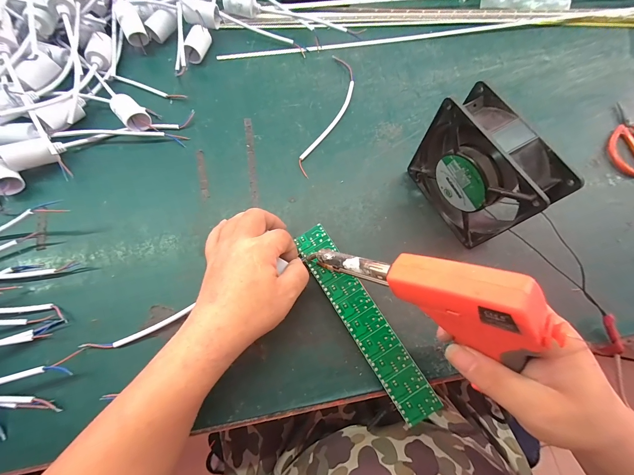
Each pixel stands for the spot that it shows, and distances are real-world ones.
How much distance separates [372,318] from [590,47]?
54.1 cm

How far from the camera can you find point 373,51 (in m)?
0.41

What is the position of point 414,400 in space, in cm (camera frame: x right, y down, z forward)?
(8.8, 14.6, 24.7)

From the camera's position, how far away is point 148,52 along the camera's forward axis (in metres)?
0.40

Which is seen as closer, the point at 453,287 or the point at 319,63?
the point at 453,287

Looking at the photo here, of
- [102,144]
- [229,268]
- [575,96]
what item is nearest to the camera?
[229,268]

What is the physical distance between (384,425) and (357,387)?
76 mm

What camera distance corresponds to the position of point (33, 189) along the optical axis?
0.33 m

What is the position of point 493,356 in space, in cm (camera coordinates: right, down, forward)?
(11.9, 8.0, 18.4)

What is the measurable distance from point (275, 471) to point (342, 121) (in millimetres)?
453

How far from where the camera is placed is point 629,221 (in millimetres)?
325

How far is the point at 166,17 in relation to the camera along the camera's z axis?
38.7 centimetres

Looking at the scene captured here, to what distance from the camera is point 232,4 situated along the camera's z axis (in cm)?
40.1

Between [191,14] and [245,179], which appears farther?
[191,14]

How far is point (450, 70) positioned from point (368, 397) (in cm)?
45.0

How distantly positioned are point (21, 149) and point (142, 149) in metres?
0.12

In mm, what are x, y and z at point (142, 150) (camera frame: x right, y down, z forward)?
(-219, -109, 343)

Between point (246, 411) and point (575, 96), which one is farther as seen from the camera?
point (575, 96)

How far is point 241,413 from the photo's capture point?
0.834ft

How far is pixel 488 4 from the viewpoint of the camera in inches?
17.74

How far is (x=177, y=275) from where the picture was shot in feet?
0.96

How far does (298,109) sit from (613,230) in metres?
0.41

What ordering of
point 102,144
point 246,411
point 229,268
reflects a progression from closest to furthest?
point 229,268, point 246,411, point 102,144
